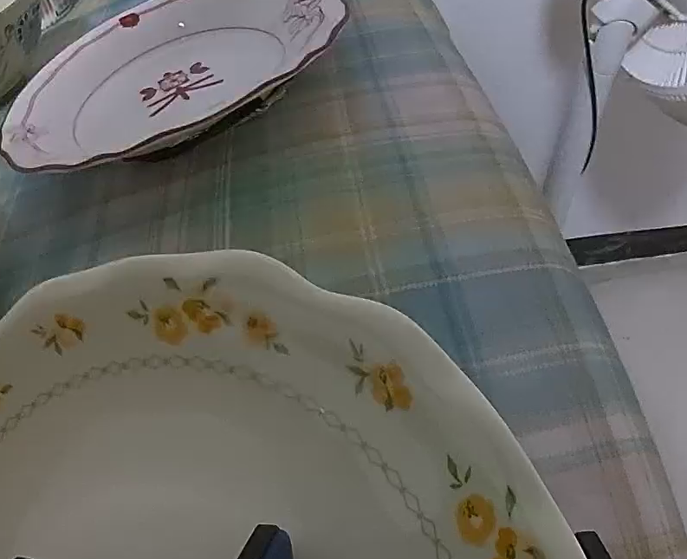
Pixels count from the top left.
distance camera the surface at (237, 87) Somewhere near 24.1 cm.
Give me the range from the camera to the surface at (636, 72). I'd say 43.4 cm.
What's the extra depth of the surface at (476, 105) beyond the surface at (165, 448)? Looks like 8.9 cm.
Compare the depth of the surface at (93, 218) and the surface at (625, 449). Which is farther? The surface at (93, 218), it's more distant.
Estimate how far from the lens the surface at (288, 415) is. Around 12.4 cm.
